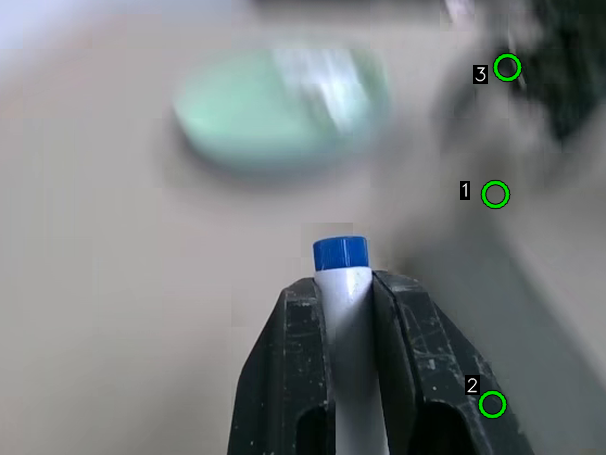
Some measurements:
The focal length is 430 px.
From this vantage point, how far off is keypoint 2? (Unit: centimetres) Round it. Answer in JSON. {"result_cm": 6}
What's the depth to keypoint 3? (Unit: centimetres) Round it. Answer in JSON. {"result_cm": 27}
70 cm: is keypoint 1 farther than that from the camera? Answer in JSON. {"result": false}
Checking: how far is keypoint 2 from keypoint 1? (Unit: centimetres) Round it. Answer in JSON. {"result_cm": 26}
